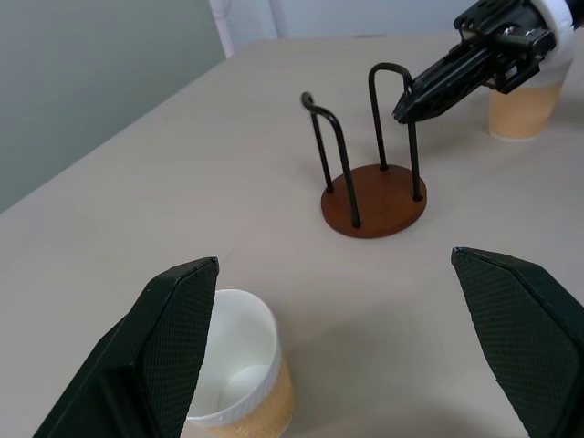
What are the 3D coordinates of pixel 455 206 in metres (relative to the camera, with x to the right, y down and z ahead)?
(0.152, -0.013, 0.333)

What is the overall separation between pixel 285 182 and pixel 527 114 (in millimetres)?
257

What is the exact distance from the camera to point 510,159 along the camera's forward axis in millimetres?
361

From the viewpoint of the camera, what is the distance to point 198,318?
87mm

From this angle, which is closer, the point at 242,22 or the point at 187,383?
the point at 187,383

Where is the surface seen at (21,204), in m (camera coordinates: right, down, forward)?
(-0.395, -0.023, 0.517)

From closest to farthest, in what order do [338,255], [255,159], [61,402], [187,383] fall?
[61,402] < [187,383] < [338,255] < [255,159]

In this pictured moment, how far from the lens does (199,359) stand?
8.6 cm

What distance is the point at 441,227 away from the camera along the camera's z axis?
0.319 metres

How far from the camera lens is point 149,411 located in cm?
6.3

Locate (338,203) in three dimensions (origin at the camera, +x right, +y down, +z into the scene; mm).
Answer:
(45, -17, 360)

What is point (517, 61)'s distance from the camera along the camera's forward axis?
24.6 centimetres

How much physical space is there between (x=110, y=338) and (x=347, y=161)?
26.8cm

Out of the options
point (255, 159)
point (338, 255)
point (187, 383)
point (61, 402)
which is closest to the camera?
point (61, 402)

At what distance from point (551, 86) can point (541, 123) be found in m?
0.045

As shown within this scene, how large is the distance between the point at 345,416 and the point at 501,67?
26.3cm

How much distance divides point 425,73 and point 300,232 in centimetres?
17.4

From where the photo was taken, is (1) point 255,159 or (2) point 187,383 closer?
(2) point 187,383

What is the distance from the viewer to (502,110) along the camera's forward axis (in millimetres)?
364

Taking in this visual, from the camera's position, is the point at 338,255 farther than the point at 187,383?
Yes

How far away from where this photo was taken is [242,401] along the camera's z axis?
161 millimetres

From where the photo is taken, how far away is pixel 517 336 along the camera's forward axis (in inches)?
2.92

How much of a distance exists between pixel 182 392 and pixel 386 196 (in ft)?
0.998
